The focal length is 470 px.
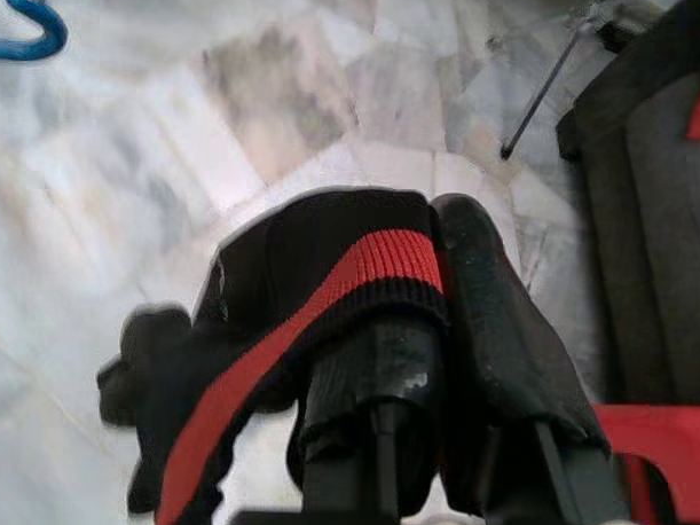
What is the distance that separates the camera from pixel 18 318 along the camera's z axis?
0.69m

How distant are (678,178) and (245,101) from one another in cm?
89.0

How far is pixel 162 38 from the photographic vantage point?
916mm

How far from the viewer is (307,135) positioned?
0.98m

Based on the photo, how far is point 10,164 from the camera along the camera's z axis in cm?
74.2

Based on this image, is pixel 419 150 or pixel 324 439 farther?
pixel 419 150

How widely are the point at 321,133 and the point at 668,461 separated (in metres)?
0.82

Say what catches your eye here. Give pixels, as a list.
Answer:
- red collar band (385,261)

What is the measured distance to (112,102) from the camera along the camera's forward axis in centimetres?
83.9

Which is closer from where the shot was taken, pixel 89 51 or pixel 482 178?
pixel 89 51

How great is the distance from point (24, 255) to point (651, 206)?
46.21 inches

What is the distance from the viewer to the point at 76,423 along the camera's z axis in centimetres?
67.5

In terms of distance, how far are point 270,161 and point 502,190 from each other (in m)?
0.60

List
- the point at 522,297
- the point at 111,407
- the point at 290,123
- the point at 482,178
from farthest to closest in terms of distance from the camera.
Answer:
the point at 482,178
the point at 290,123
the point at 111,407
the point at 522,297

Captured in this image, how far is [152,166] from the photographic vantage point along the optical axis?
2.727 ft

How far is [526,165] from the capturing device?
49.21 inches

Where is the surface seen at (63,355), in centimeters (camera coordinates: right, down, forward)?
(-42.5, 13.9, 69.4)

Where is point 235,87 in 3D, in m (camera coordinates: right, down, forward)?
(-0.234, -0.358, 0.947)
